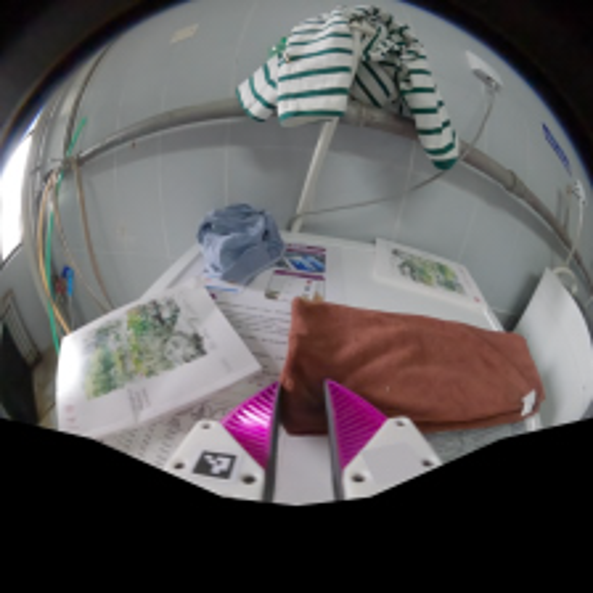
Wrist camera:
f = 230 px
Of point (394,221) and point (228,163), point (228,163) is higher.
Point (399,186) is 5.6 inches above the tabletop.
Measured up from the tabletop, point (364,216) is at 2.2 inches.
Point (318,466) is 0.0 inches above the tabletop.
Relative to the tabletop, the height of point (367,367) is 0.7 inches.
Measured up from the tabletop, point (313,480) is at 0.0 inches.
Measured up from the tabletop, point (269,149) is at 7.1 inches.
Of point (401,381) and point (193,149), point (193,149) is higher.
